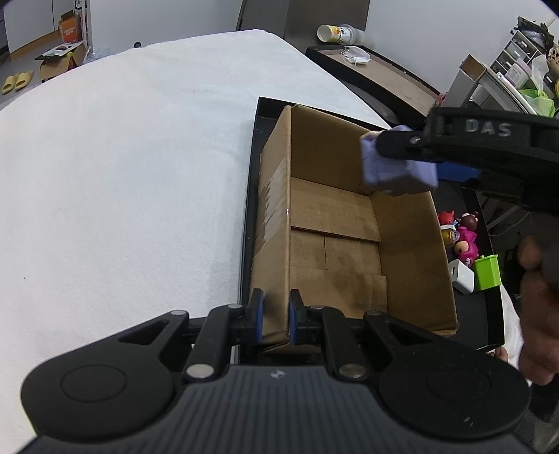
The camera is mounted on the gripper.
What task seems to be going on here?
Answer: Putting items into a box
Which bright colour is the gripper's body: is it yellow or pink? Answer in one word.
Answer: Black
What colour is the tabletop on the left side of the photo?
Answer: White
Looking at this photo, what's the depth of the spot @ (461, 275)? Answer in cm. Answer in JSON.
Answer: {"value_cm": 29.9}
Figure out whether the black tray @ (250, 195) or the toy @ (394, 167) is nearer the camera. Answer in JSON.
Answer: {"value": "toy"}
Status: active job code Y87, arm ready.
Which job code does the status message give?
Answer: Y87
